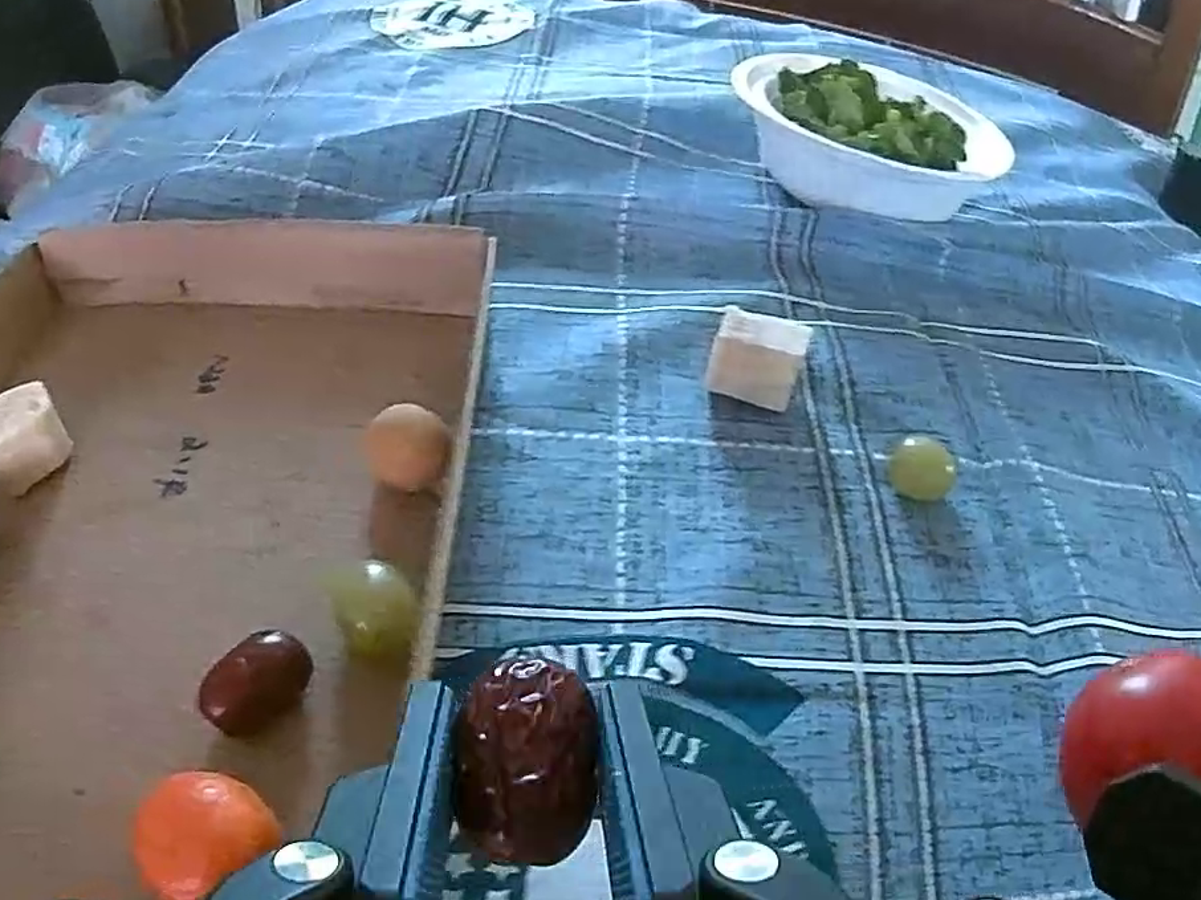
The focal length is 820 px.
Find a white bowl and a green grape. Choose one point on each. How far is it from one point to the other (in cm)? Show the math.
White bowl: at (833, 175), depth ~ 33.4 cm
Green grape: at (375, 606), depth ~ 19.9 cm
Difference across the image ~ 24.7 cm
Depth difference = 33.4 - 19.9 = 13.5 cm
Total distance = sqrt(difference across the image**2 + depth difference**2) = sqrt(24.7**2 + 13.5**2) = 28.1 cm
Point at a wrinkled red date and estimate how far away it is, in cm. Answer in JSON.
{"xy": [522, 732], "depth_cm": 10.9}
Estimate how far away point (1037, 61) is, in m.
0.630
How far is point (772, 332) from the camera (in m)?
0.262
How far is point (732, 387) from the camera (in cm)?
26.7
